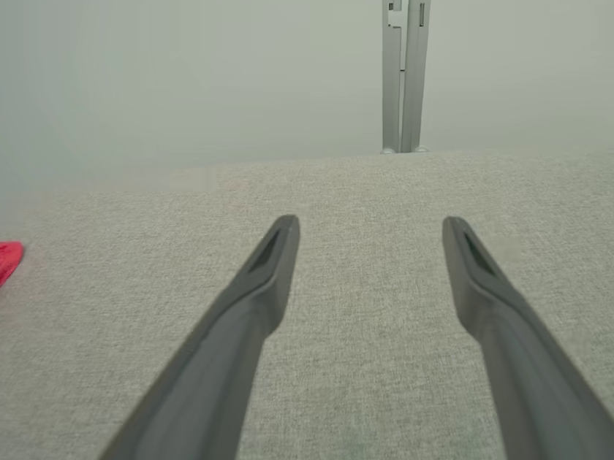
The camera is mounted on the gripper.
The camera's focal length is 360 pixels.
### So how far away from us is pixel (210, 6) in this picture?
22.7 in.

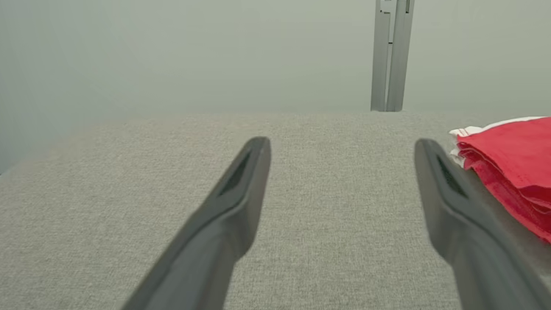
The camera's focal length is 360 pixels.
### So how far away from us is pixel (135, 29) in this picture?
31.6 in.

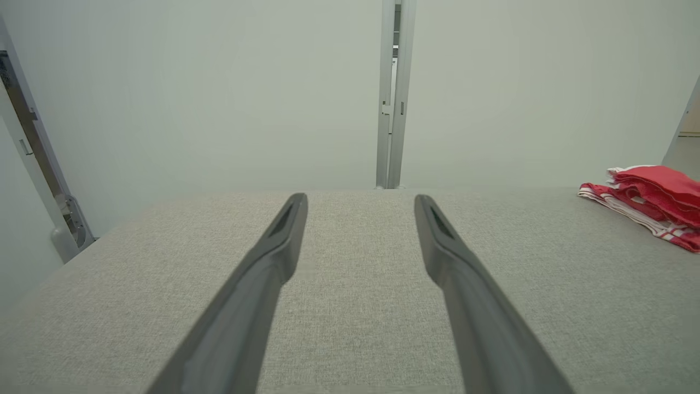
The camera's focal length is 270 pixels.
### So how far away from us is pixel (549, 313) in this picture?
10.2 in.

